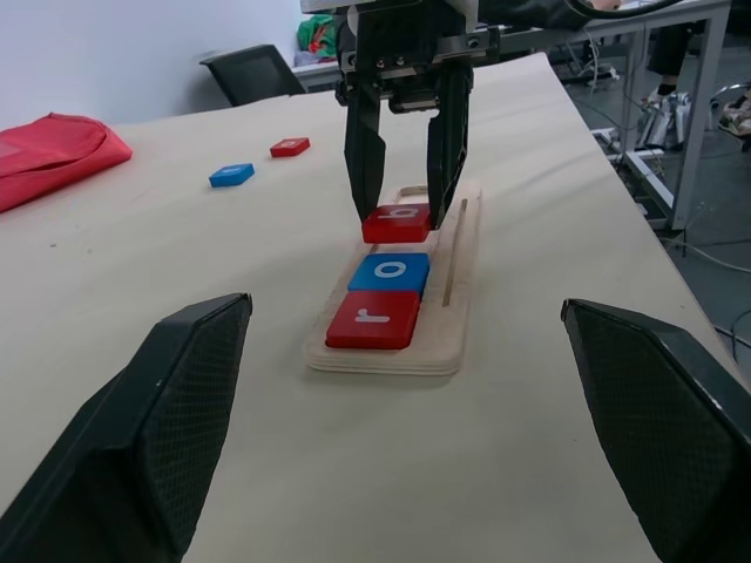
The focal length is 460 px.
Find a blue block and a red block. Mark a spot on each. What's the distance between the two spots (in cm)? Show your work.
Blue block: pixel (381, 272), depth ~ 18.9 cm
Red block: pixel (371, 319), depth ~ 16.5 cm
Offset in the image plane ~ 1.8 cm
Depth offset = 18.9 - 16.5 = 2.4 cm
Total distance = sqrt(offset in the image plane**2 + depth offset**2) = sqrt(1.8**2 + 2.4**2) = 3.0 cm
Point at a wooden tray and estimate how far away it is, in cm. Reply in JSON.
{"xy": [434, 352], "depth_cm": 15.2}
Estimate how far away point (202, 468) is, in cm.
7.3
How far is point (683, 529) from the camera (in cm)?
6.4
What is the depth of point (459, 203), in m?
0.221
